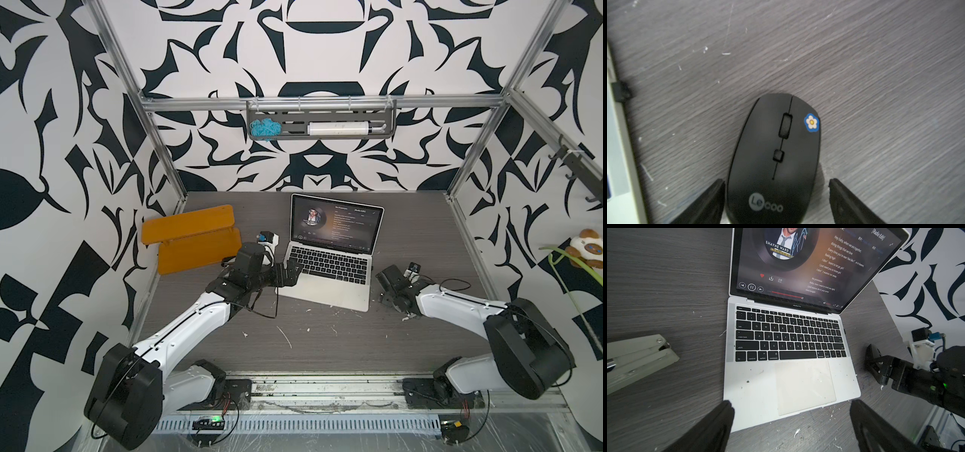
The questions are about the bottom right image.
Relative to the camera, the spot at (881, 333) sits at a depth of 48 cm.
Along the camera's viewing axis, the laptop located at (754, 394) is 22 cm out.
The spot at (925, 308) has a depth from the camera of 52 cm.
